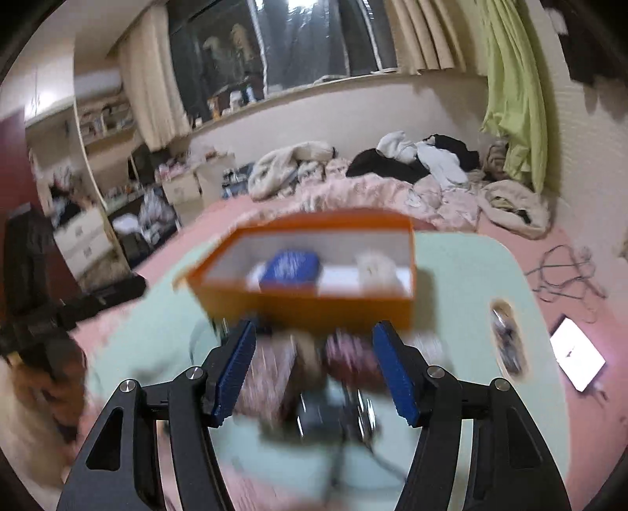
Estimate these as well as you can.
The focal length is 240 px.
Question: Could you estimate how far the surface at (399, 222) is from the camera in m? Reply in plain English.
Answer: From where the picture was taken, the surface at (399, 222) is about 0.3 m away.

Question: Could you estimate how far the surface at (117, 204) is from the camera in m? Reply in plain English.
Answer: From the viewpoint of this photo, the surface at (117, 204) is 1.4 m away.

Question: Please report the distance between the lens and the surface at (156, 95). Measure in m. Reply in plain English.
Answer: In camera coordinates, the surface at (156, 95) has a depth of 1.3 m.

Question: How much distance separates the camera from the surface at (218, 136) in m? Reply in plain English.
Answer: The range from the camera to the surface at (218, 136) is 1.5 m.

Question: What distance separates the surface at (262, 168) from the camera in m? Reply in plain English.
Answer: The z-distance from the camera to the surface at (262, 168) is 1.3 m.

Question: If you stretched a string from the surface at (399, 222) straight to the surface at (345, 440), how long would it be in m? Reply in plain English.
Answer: The actual distance between the surface at (399, 222) and the surface at (345, 440) is close to 0.2 m.

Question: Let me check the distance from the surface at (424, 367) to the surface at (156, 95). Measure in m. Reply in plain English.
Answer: The surface at (156, 95) lies at a distance from the surface at (424, 367) of about 2.2 m.

